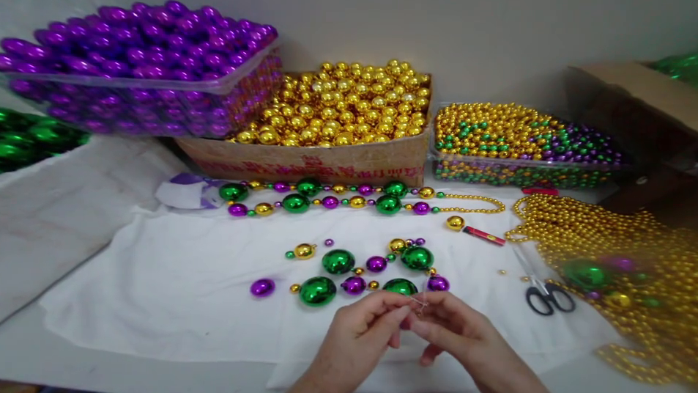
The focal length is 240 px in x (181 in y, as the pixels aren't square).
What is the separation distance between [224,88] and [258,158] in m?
0.179

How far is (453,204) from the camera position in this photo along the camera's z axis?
508mm

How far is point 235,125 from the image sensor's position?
451 mm

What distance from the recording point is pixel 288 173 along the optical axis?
1.936ft

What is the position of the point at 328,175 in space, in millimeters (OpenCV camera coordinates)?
(-42, -62, 557)

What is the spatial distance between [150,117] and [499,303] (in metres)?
0.696

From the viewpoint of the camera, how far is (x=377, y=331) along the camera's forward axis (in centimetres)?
21.5

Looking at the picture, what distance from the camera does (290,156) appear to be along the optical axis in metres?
0.480

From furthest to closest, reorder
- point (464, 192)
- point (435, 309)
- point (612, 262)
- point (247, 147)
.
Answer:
point (464, 192) → point (247, 147) → point (612, 262) → point (435, 309)

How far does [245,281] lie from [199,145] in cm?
36.7

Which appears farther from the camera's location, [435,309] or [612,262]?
[612,262]

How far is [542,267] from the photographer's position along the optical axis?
0.361 m

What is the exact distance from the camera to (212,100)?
0.420 meters

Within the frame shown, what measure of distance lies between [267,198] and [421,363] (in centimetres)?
52.4

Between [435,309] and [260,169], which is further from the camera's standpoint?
[260,169]

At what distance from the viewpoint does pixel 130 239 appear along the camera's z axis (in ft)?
1.766

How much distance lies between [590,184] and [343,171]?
570mm

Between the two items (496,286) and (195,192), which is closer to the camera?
(496,286)

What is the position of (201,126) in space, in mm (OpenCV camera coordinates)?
(-251, -161, 459)

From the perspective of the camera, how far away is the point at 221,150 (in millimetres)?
527

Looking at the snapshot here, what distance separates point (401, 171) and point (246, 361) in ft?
1.593

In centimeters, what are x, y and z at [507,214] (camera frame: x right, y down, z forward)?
(34.4, 5.3, 46.6)

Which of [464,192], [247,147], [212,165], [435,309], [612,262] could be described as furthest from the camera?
[212,165]
